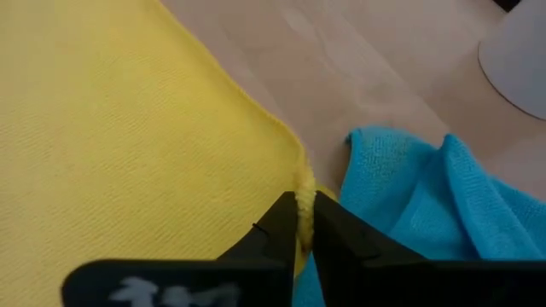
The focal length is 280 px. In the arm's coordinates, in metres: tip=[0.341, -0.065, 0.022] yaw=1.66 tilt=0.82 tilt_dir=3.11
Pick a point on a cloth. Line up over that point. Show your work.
Cloth: at (150, 162)
Going straight down, the gripper lands at: (284, 221)
Gap right in the image ~ -0.070 m
Gap up in the image ~ 0.026 m
Image right, in the arm's axes = (cos(yaw), sin(yaw)) = (cos(1.66), sin(1.66)) = (-0.089, 0.996)
Image up, in the arm's axes = (-sin(yaw), cos(yaw)) = (-0.996, -0.089)
Move = gap right * image right + gap up * image up = -0.070 * (-0.089, 0.996) + 0.026 * (-0.996, -0.089) = (-0.020, -0.072) m
New position = tip + move = (0.341, -0.065) + (-0.020, -0.072) = (0.321, -0.137) m
Distance to move = sqrt((-0.020)**2 + (-0.072)**2) = 0.075 m
Lined up to begin with (within 0.02 m)? 0.075 >= 0.02, so no
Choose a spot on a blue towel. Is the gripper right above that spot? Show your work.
Blue towel: at (420, 190)
Going straight down, the gripper lands at: (284, 221)
Gap right in the image ~ 0.072 m
Gap up in the image ~ 0.017 m
Image right, in the arm's axes = (cos(yaw), sin(yaw)) = (cos(1.66), sin(1.66)) = (-0.089, 0.996)
Image up, in the arm's axes = (-sin(yaw), cos(yaw)) = (-0.996, -0.089)
Move = gap right * image right + gap up * image up = 0.072 * (-0.089, 0.996) + 0.017 * (-0.996, -0.089) = (-0.023, 0.070) m
New position = tip + move = (0.341, -0.065) + (-0.023, 0.070) = (0.318, 0.005) m
Distance to move = sqrt((-0.023)**2 + 0.070**2) = 0.074 m
Lined up (within 0.02 m)? 0.074 >= 0.02, so no
